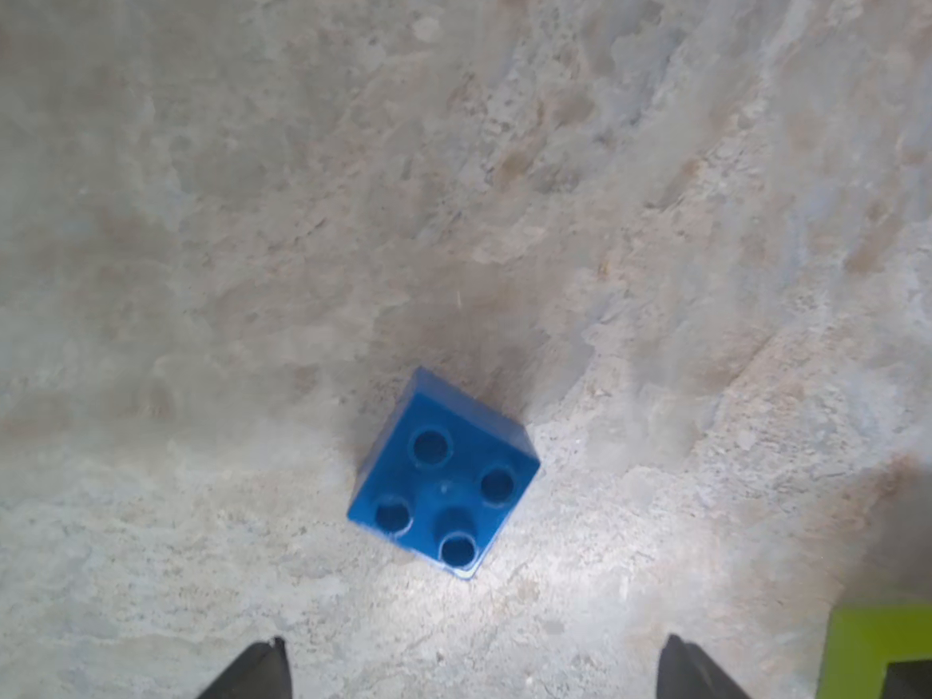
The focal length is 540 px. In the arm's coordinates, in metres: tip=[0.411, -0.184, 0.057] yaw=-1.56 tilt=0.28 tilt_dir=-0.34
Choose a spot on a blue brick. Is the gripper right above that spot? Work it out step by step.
Blue brick: pixel (445, 474)
Where the gripper would land: (461, 546)
Error right in the picture ≈ -0.004 m
Error up in the picture ≈ 0.025 m
Picture right, in the arm's axes = (cos(yaw), sin(yaw)) = (cos(-1.56), sin(-1.56)) = (0.011, -1.000)
Picture up, in the arm's axes = (-sin(yaw), cos(yaw)) = (1.000, 0.011)
Move = error right × picture right + error up × picture up = -0.004 × (0.011, -1.000) + 0.025 × (1.000, 0.011) = (0.025, 0.004) m
Goal = tip + move = (0.411, -0.184) + (0.025, 0.004) = (0.436, -0.180) m
Distance to move = √(0.025² + 0.004²) = 0.025 m
Lined up (within 0.02 m)? 0.025 ≥ 0.02, so no
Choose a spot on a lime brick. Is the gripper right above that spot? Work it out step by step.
Lime brick: pixel (883, 645)
Where the gripper would land: (461, 546)
Error right in the picture ≈ 0.108 m
Error up in the picture ≈ -0.026 m
Picture right, in the arm's axes = (cos(yaw), sin(yaw)) = (cos(-1.56), sin(-1.56)) = (0.011, -1.000)
Picture up, in the arm's axes = (-sin(yaw), cos(yaw)) = (1.000, 0.011)
Move = error right × picture right + error up × picture up = 0.108 × (0.011, -1.000) + (-0.026) × (1.000, 0.011) = (-0.025, -0.108) m
Goal = tip + move = (0.411, -0.184) + (-0.025, -0.108) = (0.386, -0.292) m
Distance to move = √((-0.025)² + (-0.108)²) = 0.111 m
Lined up (within 0.02 m)? 0.111 ≥ 0.02, so no
